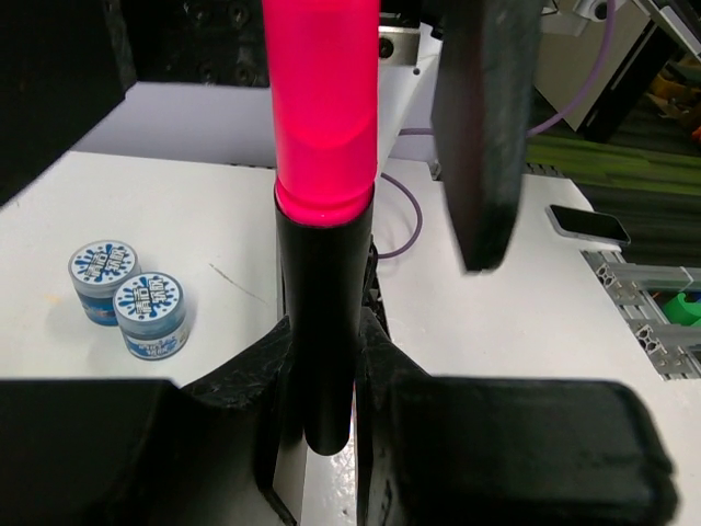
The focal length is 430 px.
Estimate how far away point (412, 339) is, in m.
0.546
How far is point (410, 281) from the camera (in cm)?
61.2
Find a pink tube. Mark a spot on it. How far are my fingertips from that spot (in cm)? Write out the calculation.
Where the fingertips would meet: at (332, 315), depth ≈ 14.9 cm
Pink tube: at (322, 41), depth ≈ 5.3 cm
Ahead = object depth - fingertip depth = 5.3 - 14.9 = -9.6 cm
Right of the fingertips ≈ 0.3 cm
Down from the fingertips ≈ -4.5 cm
Straight-line distance = √(ahead² + right² + down²) = √((-9.6)² + 0.3² + (-4.5)²) = 10.6 cm
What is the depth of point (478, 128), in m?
0.058
